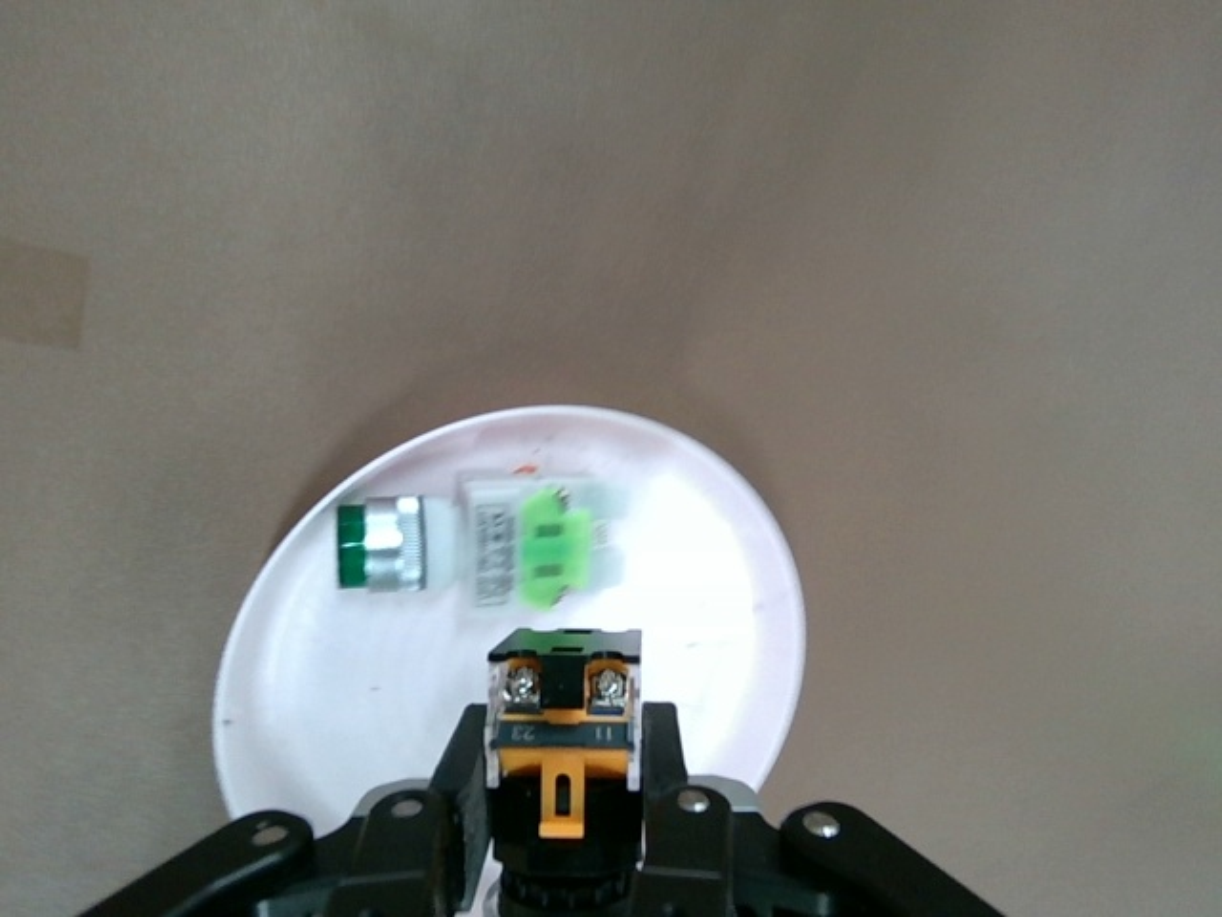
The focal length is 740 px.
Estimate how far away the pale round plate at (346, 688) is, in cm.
23.0
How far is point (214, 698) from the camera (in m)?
0.217
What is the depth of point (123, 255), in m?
0.186
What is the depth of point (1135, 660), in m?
0.354
